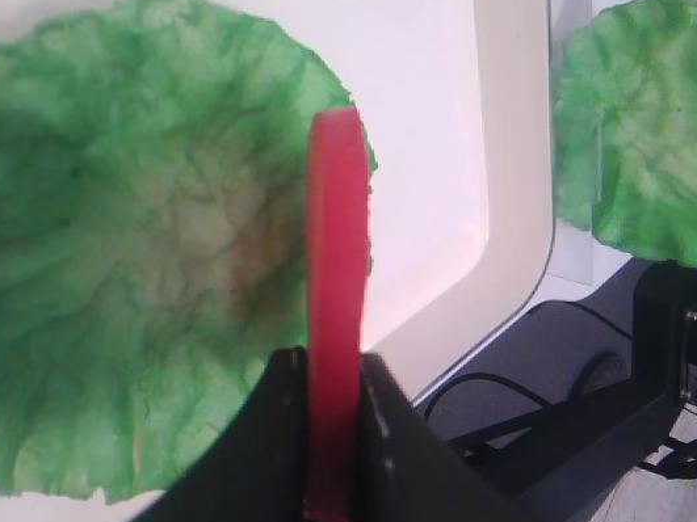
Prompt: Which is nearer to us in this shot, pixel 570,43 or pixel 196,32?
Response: pixel 196,32

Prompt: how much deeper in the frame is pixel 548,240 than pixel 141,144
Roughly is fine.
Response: approximately 130 millimetres

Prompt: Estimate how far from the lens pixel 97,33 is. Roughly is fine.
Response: approximately 125 millimetres

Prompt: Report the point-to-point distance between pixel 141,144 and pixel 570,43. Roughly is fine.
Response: approximately 200 millimetres

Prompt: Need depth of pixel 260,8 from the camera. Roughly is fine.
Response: approximately 172 millimetres

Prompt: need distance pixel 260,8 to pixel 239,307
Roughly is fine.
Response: approximately 81 millimetres

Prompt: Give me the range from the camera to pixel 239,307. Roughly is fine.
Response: approximately 169 millimetres

